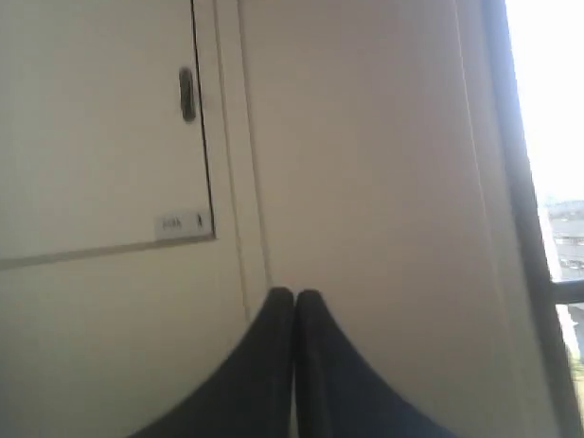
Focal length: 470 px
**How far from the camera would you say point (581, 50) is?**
Roughly 76.6 cm from the viewpoint.

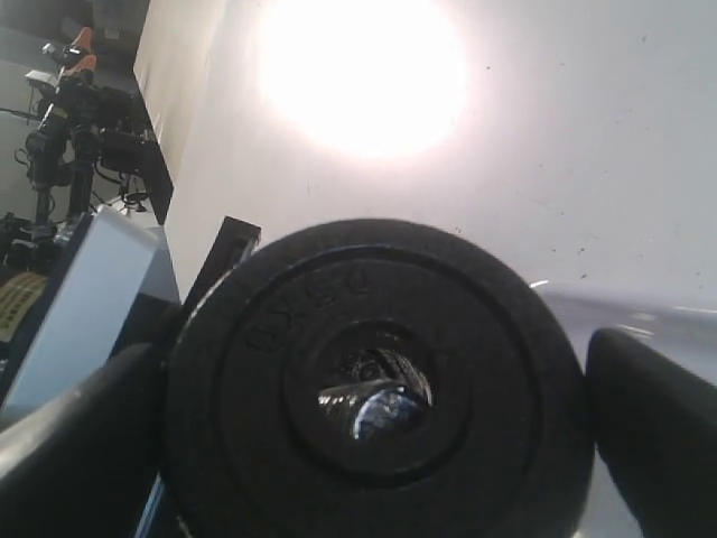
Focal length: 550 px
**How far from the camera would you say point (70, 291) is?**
Roughly 17.1 cm from the viewpoint.

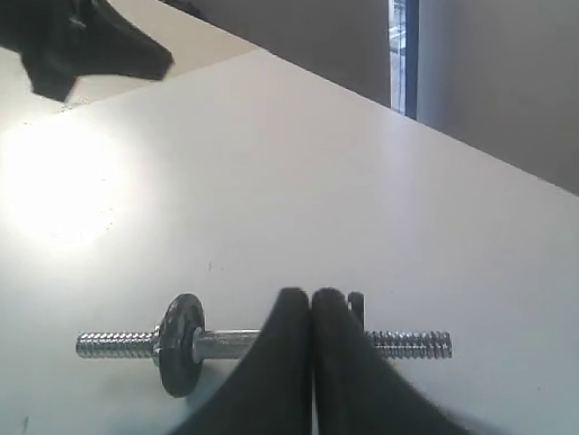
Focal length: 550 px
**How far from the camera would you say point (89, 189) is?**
Roughly 82.0 cm from the viewpoint.

